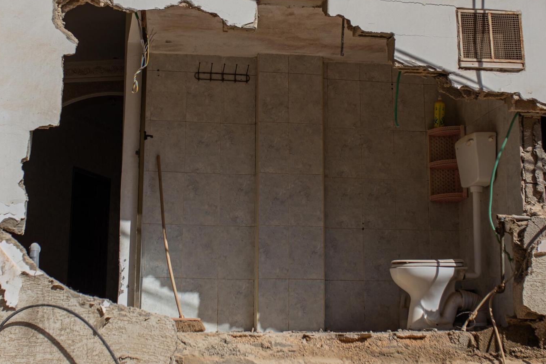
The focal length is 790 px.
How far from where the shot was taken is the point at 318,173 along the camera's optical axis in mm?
7538

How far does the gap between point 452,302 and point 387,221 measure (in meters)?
1.50

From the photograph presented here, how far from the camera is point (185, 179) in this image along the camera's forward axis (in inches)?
292

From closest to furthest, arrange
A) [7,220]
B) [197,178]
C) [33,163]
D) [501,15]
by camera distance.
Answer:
[7,220] → [501,15] → [197,178] → [33,163]

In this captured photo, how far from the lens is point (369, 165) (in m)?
7.84

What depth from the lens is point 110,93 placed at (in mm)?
9374

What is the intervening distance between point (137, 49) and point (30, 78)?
2136 mm

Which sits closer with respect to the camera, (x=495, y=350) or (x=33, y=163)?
(x=495, y=350)

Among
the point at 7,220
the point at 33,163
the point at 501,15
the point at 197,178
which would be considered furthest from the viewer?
the point at 33,163

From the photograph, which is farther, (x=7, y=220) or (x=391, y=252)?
(x=391, y=252)

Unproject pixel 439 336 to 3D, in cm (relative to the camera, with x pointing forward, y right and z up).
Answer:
(589, 125, -116)

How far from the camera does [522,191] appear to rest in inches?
245

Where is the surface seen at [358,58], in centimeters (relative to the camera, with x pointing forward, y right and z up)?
(794, 87, 125)

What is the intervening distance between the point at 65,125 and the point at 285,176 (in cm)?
456

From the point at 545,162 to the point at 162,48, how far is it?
369 centimetres

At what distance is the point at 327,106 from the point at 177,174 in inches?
66.0

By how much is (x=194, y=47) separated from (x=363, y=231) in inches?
95.6

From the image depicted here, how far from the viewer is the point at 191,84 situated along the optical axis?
7.65m

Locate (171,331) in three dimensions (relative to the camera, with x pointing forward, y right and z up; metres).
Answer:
(5.51, -0.70, -1.04)

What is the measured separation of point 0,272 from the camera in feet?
17.2

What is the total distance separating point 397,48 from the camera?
610cm

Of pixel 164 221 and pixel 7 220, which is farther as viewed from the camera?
pixel 164 221

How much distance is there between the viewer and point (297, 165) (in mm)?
7530
